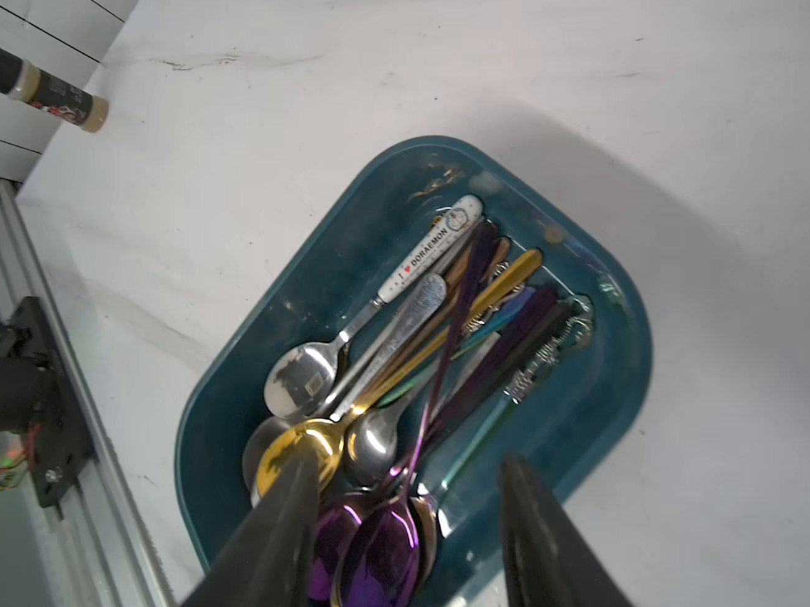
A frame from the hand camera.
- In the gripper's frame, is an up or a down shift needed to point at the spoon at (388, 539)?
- Down.
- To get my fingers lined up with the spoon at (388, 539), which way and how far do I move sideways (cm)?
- 1.0 centimetres to the left.
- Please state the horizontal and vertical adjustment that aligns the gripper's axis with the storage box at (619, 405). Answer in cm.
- 7.9 centimetres to the right, 3.2 centimetres down.
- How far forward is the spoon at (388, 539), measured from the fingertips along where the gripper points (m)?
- 0.067 metres.
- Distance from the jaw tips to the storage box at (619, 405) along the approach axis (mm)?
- 51 millimetres.
